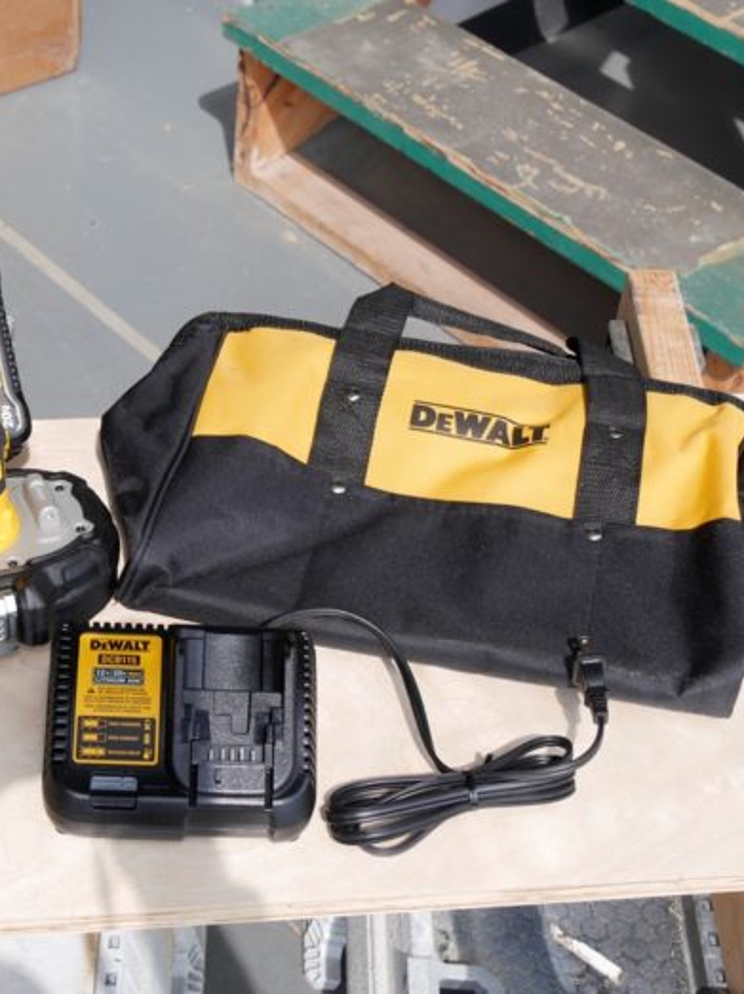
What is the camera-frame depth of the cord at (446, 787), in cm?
123.1
